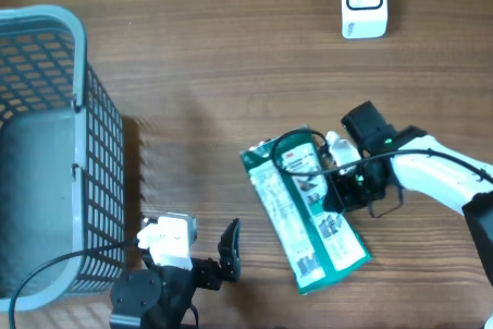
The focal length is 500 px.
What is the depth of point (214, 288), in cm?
69.4
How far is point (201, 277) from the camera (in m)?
0.680
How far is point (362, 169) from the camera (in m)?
0.786
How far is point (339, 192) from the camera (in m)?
0.798
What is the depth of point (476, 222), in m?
0.473
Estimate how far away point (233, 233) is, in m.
0.705
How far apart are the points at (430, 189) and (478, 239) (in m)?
0.125
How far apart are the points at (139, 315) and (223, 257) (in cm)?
16.1
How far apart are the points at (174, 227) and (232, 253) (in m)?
0.134
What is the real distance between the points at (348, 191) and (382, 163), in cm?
14.4
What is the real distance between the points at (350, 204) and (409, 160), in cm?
20.2
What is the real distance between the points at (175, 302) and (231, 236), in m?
0.113
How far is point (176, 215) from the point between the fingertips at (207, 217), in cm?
4.8
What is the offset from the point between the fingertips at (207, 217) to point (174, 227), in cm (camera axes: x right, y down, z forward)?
-5.0, 1.5, 0.4
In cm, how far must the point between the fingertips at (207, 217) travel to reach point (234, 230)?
6.2
